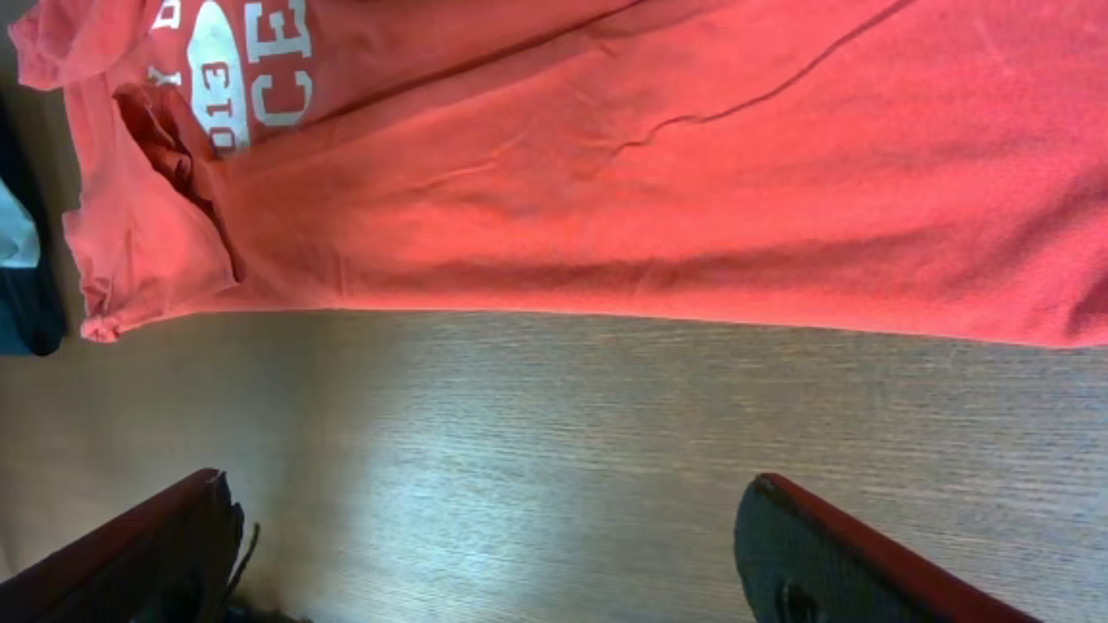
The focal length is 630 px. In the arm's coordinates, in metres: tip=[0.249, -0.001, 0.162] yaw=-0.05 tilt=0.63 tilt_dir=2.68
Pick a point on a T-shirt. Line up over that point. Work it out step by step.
T-shirt: pixel (737, 125)
Where the gripper would land: (742, 300)
Offset right in the image ≈ -0.007 m
Offset up in the image ≈ 0.064 m
Image right, in the arm's axes = (cos(yaw), sin(yaw)) = (cos(-0.05), sin(-0.05)) = (0.999, -0.050)
Image up, in the arm's axes = (-sin(yaw), cos(yaw)) = (0.050, 0.999)
Move = offset right × image right + offset up × image up = -0.007 × (0.999, -0.050) + 0.064 × (0.050, 0.999) = (-0.004, 0.064) m
Goal = tip + move = (0.249, -0.001) + (-0.004, 0.064) = (0.245, 0.063) m
Length of the move = √((-0.004)² + 0.064²) = 0.064 m
Lined up already (within 0.02 m)? 0.064 ≥ 0.02, so no
